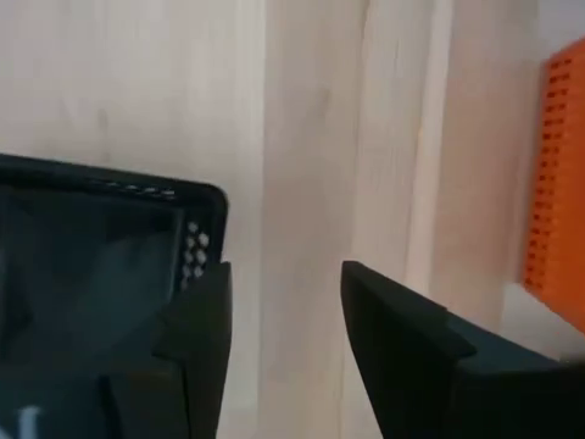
To grasp the orange basket seen at (x=581, y=249), the jaws have to slide right.
The fingertips would draw even with the orange basket seen at (x=581, y=249) after a forward move of 7.1 centimeters.
